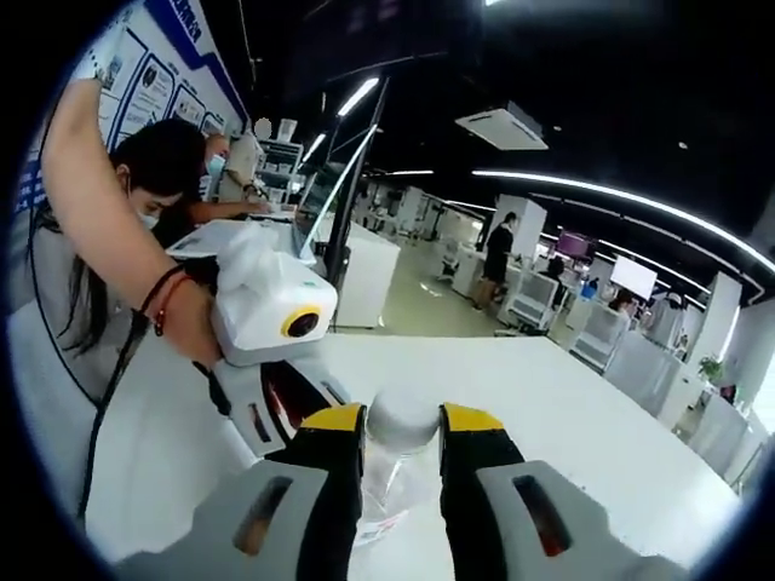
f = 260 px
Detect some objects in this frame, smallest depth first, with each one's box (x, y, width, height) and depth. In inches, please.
computer monitor: [292, 125, 85, 133], 17.0 in
white office chair: [569, 303, 58, 67], 68.5 in
white cabinet: [321, 219, 80, 109], 78.3 in
ceiling air conditioner: [455, 102, 94, 48], 94.1 in
white office chair: [495, 270, 64, 66], 101.7 in
white cabinet: [452, 248, 32, 49], 159.6 in
white office chair: [436, 238, 24, 43], 187.5 in

